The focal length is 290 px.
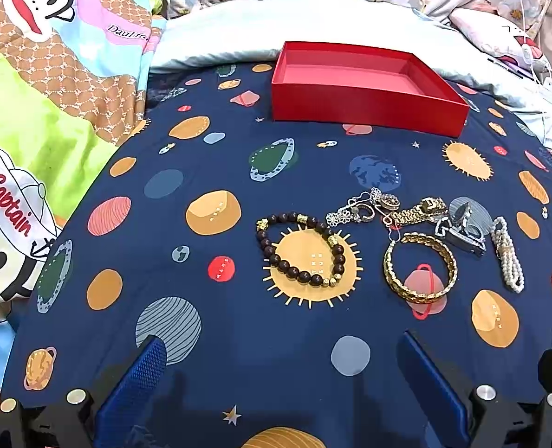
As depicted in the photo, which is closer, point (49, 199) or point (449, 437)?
point (449, 437)

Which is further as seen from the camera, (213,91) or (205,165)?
(213,91)

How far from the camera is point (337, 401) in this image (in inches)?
5.36

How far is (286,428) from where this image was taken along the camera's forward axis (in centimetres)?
12.7

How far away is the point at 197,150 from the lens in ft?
0.977

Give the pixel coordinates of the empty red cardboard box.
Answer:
[365,85]

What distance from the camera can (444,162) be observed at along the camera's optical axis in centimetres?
27.4

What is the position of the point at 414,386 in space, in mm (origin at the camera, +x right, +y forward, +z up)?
(53, 86, -60)

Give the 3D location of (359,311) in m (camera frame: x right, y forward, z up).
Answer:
(0.054, 0.173, -0.056)

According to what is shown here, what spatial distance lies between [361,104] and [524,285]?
0.828ft

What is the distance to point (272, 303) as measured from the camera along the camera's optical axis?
0.590 feet

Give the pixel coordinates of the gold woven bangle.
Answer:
(421, 270)

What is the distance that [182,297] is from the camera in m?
0.184

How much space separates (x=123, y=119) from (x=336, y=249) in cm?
39.9

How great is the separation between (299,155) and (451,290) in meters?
0.189

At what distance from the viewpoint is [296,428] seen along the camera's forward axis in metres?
0.127

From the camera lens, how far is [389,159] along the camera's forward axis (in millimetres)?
277

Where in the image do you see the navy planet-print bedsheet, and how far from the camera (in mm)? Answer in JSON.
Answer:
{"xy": [233, 358], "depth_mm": 156}

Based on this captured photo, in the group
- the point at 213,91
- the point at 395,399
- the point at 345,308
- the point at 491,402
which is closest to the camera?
the point at 491,402

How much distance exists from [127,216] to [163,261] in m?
0.071
